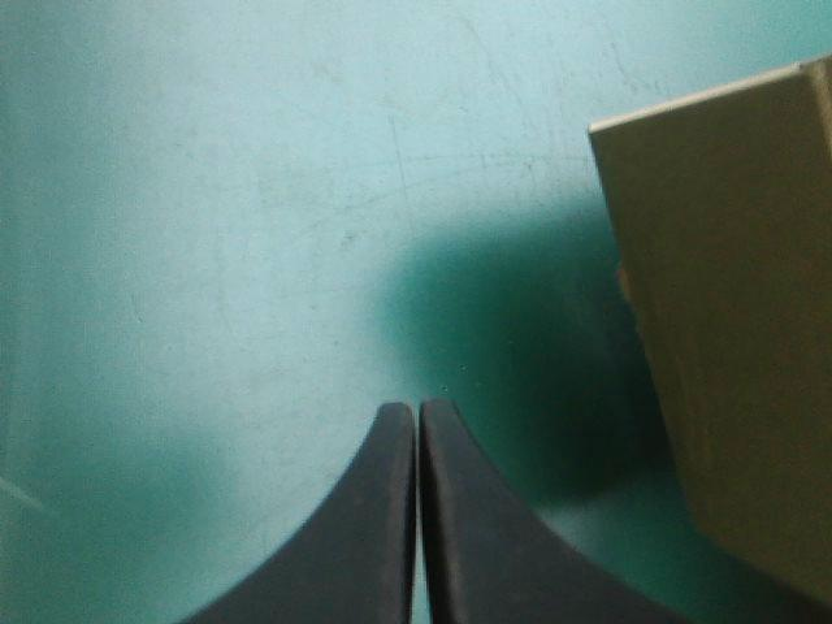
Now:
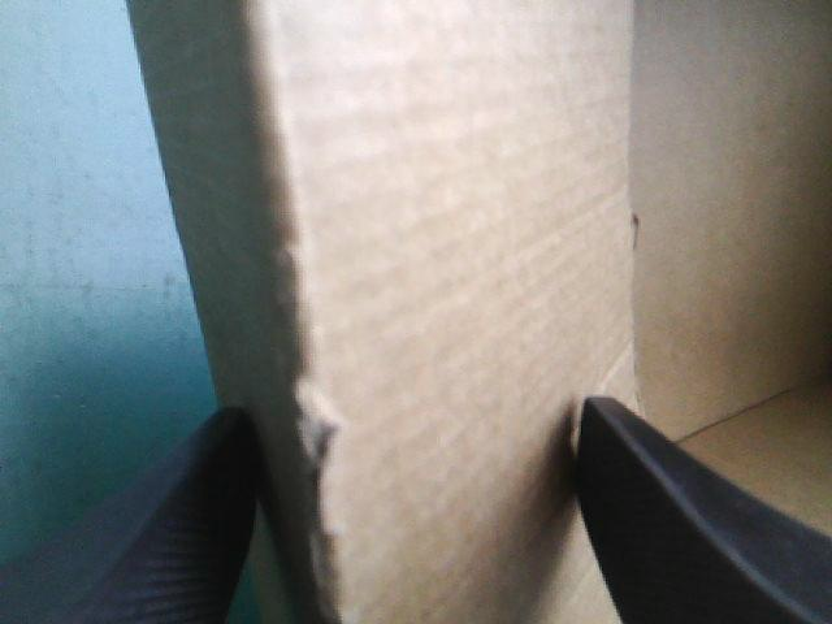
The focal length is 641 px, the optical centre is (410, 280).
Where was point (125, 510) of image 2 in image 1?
on the gripper
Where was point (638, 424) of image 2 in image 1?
on the gripper
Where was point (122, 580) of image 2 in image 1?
on the gripper
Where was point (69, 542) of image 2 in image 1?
on the gripper
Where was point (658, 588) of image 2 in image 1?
on the gripper
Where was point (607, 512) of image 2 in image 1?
on the gripper
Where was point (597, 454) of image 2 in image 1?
on the gripper
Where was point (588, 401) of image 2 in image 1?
on the gripper
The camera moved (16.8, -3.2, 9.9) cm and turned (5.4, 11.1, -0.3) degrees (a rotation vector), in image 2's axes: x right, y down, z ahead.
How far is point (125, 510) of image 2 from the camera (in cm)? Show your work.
Same point in image 1: it moves with the camera, so can't triangulate
Estimated depth: about 8.2 cm
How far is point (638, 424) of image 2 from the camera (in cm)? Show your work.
Same point in image 1: it moves with the camera, so can't triangulate
Estimated depth: about 10.4 cm
